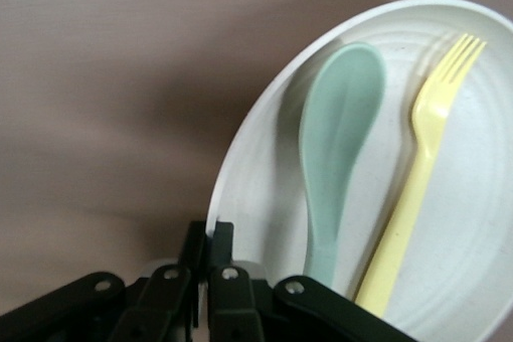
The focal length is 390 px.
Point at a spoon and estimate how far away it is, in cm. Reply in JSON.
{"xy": [342, 106], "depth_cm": 16.4}
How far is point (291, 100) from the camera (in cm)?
16.7
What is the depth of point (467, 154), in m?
0.200
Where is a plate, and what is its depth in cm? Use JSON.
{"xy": [483, 229], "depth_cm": 20.7}
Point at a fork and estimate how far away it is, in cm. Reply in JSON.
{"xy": [438, 93], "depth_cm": 18.2}
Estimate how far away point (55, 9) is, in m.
0.162
